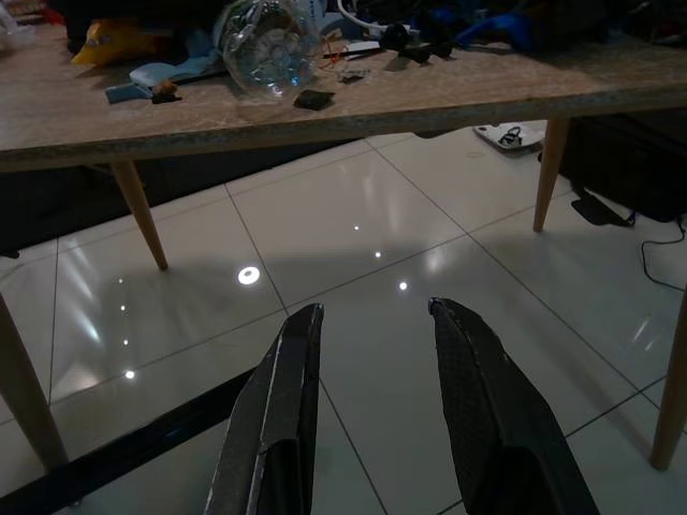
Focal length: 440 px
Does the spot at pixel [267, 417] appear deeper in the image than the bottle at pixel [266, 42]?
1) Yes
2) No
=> 2
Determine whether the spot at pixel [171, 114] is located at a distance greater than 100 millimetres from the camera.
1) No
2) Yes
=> 2
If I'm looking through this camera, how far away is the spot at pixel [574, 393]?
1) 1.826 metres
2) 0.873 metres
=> 2
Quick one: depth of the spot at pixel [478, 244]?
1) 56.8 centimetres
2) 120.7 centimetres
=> 2
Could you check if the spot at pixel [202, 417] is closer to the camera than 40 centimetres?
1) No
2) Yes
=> 1
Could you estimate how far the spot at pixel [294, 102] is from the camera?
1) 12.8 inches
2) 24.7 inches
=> 1
